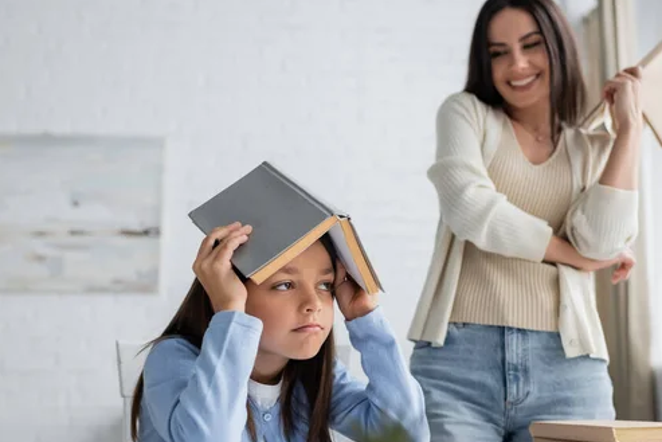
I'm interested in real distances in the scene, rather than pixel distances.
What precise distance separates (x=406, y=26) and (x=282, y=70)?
548 millimetres

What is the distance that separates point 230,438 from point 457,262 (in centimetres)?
70

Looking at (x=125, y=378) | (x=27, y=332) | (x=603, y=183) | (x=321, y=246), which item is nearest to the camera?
(x=321, y=246)

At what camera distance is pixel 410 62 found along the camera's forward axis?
390 centimetres

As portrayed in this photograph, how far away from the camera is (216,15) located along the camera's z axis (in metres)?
3.86

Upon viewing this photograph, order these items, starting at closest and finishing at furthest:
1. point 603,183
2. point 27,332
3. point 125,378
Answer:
point 603,183, point 125,378, point 27,332

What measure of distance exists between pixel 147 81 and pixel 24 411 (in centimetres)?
136

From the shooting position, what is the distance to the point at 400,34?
3.92m

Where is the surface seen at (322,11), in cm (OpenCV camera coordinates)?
(-3, -86, 390)

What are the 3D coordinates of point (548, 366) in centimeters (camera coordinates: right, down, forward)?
(38, 25, 166)

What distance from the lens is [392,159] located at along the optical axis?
383 cm

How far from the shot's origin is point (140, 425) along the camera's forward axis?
1.47 meters

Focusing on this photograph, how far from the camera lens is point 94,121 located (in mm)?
3755

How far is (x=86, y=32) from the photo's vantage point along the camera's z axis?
3.80 meters

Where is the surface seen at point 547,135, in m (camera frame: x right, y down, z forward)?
(0.42, -0.17, 1.86)

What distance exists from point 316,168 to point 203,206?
96.1 inches

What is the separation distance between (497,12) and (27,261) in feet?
7.80

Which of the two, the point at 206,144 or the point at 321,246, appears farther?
the point at 206,144

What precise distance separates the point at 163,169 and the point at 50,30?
0.72 metres

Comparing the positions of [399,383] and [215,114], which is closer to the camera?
[399,383]

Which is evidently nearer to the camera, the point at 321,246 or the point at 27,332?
the point at 321,246

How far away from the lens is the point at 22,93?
12.3ft

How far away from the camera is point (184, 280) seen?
3700 mm
